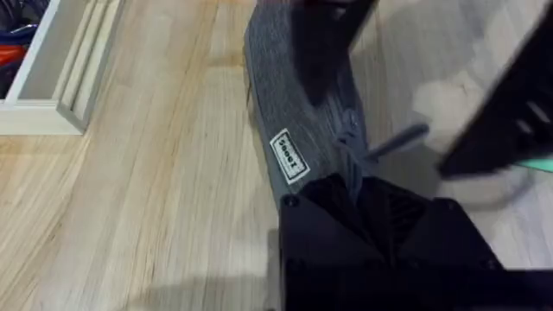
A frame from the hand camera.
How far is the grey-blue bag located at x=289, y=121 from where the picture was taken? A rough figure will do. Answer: Somewhere near 21 cm.
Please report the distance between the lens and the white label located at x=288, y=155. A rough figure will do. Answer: That's 21 cm.
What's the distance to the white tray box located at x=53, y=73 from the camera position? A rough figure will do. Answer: Looks like 29 cm.
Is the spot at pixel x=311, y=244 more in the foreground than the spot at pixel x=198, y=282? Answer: Yes.
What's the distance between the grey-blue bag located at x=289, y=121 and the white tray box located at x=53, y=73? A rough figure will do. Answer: Straight line: 23 cm.
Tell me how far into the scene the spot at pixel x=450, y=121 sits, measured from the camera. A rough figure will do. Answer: Close to 29 cm.
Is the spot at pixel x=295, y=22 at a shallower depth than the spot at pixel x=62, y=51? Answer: Yes.
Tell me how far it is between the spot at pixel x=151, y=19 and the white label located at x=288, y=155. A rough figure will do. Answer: The distance is about 25 cm.
